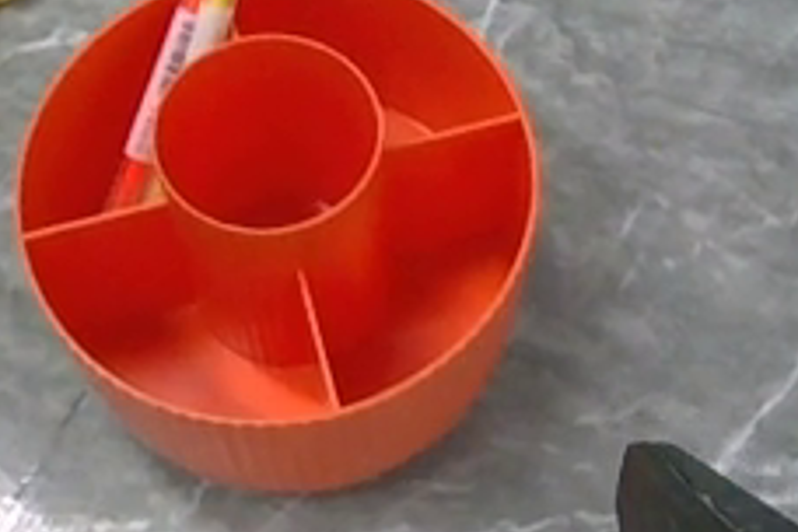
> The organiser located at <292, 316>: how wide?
Approximately 15.6 centimetres.
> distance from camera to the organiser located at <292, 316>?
Roughly 39.8 centimetres from the viewpoint.
